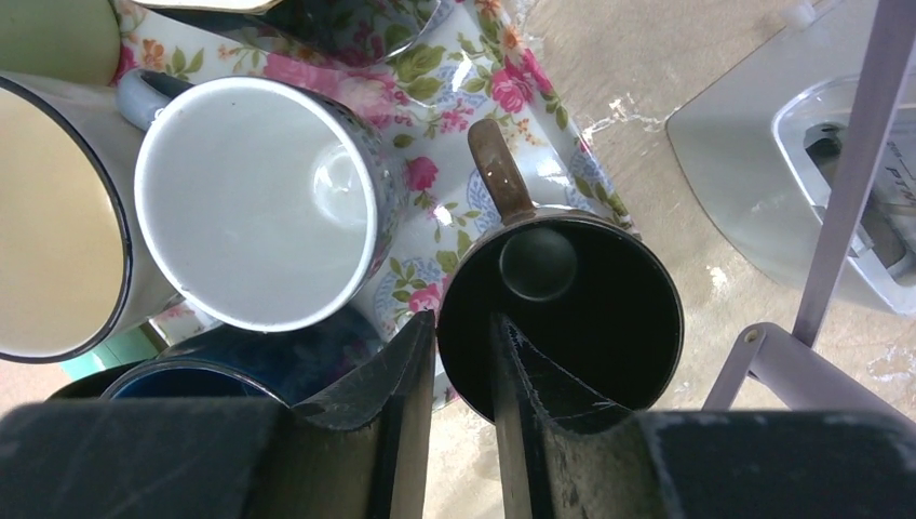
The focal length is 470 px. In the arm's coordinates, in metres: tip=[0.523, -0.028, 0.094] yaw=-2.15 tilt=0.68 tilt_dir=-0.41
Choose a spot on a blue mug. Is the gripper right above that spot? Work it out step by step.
Blue mug: at (230, 362)
Where the gripper would land: (460, 349)
Gap right in the image ≈ -0.071 m
Gap up in the image ≈ -0.003 m
Image right, in the arm's axes = (cos(yaw), sin(yaw)) = (cos(-2.15), sin(-2.15)) = (-0.547, -0.837)
Image up, in the arm's axes = (-sin(yaw), cos(yaw)) = (0.837, -0.547)
Move = gap right · image right + gap up · image up = -0.071 · (-0.547, -0.837) + (-0.003) · (0.837, -0.547) = (0.036, 0.061) m
Goal = tip + move = (0.523, -0.028) + (0.036, 0.061) = (0.559, 0.033) m
Length of the move = √(0.036² + 0.061²) = 0.071 m
Lined up (within 0.02 m)? 0.071 ≥ 0.02, so no
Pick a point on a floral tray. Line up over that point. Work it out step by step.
Floral tray: at (469, 76)
Where the gripper would land: (460, 349)
Gap right in the image ≈ -0.005 m
Gap up in the image ≈ 0.097 m
Image right, in the arm's axes = (cos(yaw), sin(yaw)) = (cos(-2.15), sin(-2.15)) = (-0.547, -0.837)
Image up, in the arm's axes = (-sin(yaw), cos(yaw)) = (0.837, -0.547)
Move = gap right · image right + gap up · image up = -0.005 · (-0.547, -0.837) + 0.097 · (0.837, -0.547) = (0.084, -0.049) m
Goal = tip + move = (0.523, -0.028) + (0.084, -0.049) = (0.607, -0.077) m
Length of the move = √(0.084² + (-0.049)²) = 0.097 m
Already lined up (within 0.02 m)? 0.097 ≥ 0.02, so no
